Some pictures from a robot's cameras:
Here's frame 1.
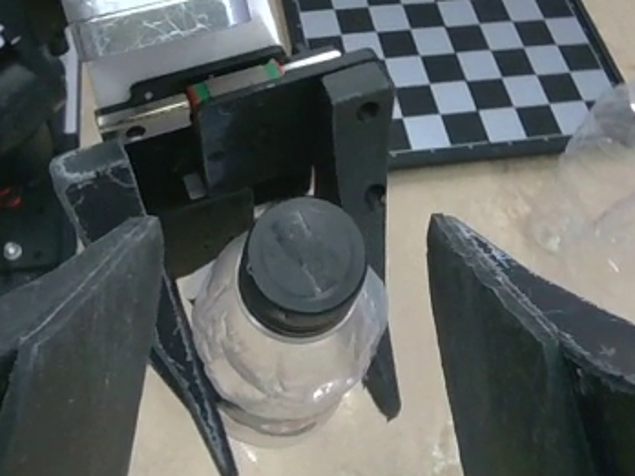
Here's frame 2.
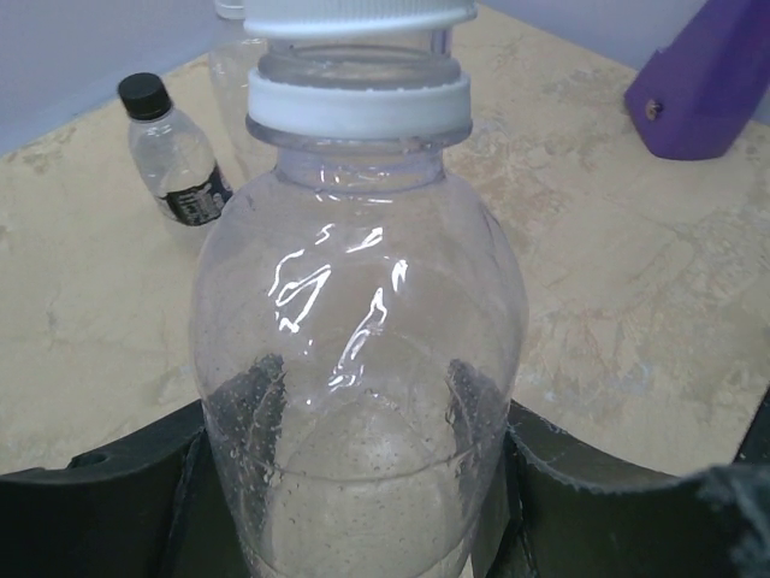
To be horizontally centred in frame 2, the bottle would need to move right.
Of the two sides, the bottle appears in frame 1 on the right.
